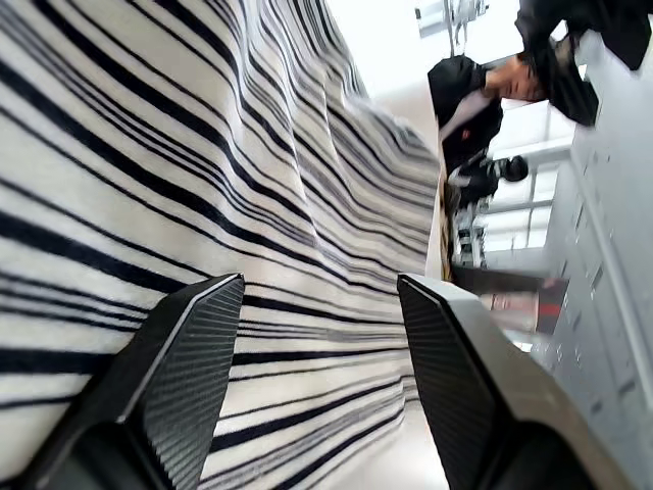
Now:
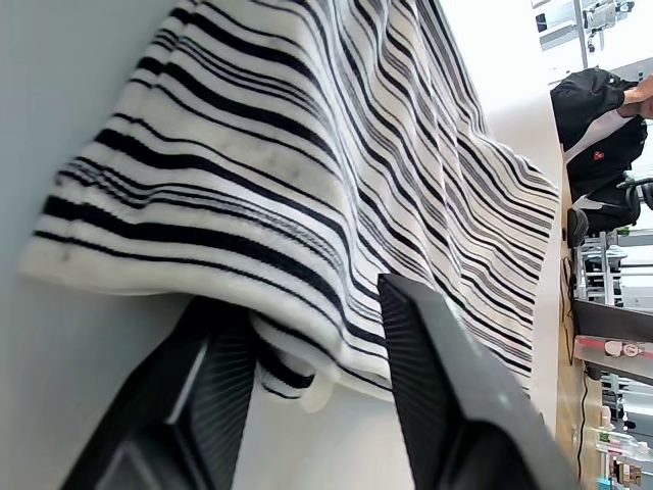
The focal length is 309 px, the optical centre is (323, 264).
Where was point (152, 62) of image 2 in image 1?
moved
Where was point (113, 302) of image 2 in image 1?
out of view
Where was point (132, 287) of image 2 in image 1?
out of view
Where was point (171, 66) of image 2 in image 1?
moved
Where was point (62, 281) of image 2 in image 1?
out of view
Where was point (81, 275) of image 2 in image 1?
out of view
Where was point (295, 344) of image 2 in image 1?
out of view
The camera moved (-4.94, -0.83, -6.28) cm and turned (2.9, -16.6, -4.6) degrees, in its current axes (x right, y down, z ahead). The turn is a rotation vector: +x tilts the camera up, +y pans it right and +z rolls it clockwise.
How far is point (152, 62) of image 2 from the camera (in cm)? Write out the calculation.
Same point in image 1: it moved, so can't triangulate
Depth ≈ 7.5 cm
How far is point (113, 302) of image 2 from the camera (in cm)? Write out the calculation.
Same point in image 1: out of view, so can't triangulate
Depth ≈ 6.9 cm
